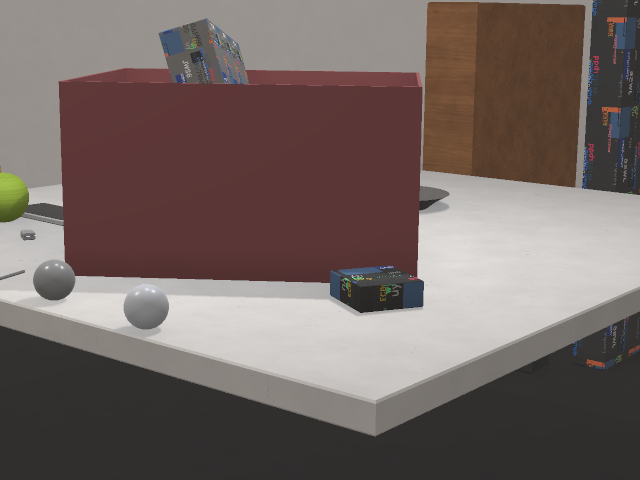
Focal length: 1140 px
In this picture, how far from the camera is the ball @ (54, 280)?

around 1.16 metres

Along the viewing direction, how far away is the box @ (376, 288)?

around 1.15 metres

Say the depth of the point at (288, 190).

around 1.26 metres

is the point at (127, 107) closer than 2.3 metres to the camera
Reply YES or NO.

YES

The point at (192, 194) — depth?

around 1.27 metres

